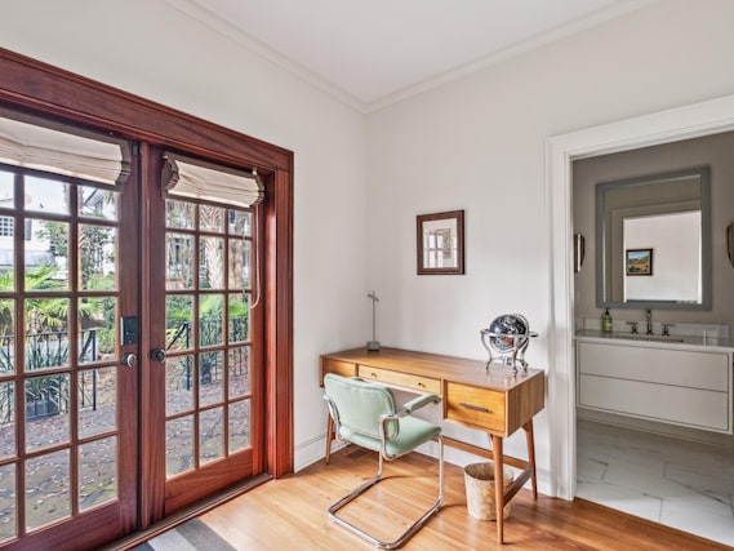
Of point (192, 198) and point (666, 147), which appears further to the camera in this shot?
point (666, 147)

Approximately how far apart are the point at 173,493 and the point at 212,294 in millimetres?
1117

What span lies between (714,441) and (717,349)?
2.76 ft

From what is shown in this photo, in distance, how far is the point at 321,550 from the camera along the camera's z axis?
188 cm

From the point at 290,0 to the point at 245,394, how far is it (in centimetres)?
232

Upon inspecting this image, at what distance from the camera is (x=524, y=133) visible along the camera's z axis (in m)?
2.52

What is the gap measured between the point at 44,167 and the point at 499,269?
253 centimetres

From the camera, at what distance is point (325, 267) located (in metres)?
2.93

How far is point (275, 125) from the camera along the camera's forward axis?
100 inches

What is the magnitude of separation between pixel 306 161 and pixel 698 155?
308cm

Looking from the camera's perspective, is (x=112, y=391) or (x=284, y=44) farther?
(x=284, y=44)

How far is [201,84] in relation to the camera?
2.14 metres

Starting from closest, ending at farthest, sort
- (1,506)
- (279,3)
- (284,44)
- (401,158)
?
(1,506) → (279,3) → (284,44) → (401,158)

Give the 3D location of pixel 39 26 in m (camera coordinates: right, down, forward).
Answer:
(-1.38, -1.04, 1.56)

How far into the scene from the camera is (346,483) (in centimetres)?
252

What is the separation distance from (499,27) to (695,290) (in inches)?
102

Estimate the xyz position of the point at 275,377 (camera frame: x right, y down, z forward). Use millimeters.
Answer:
(-613, 677, 2536)

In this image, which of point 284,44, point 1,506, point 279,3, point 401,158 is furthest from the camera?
point 401,158

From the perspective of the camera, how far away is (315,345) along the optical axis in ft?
9.33

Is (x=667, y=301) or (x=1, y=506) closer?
(x=1, y=506)

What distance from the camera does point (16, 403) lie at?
1.59m

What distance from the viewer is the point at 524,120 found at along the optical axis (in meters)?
2.53

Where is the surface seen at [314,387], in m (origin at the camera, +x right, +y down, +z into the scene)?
(-0.39, 0.83, 2.82)
